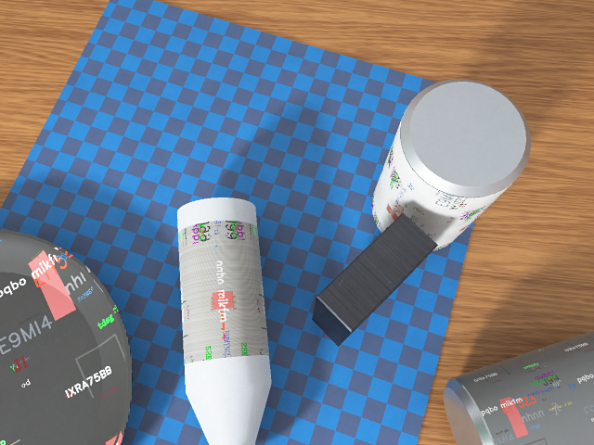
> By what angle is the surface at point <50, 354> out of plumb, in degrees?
approximately 90°
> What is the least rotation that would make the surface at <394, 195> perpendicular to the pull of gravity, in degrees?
approximately 90°
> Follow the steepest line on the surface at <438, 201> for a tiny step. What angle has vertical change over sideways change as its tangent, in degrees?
approximately 90°
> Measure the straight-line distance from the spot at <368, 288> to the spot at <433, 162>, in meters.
approximately 0.071 m
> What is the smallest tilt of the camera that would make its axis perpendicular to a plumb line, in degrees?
approximately 73°
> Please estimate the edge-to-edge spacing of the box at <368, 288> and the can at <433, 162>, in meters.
approximately 0.011 m
